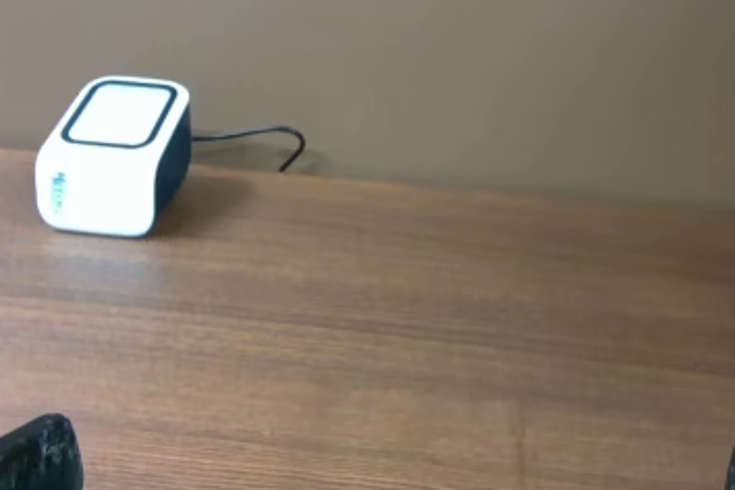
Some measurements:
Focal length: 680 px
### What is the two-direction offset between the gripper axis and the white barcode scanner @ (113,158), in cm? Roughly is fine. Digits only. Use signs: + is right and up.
-21, -10

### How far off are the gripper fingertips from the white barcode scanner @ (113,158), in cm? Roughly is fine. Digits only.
45

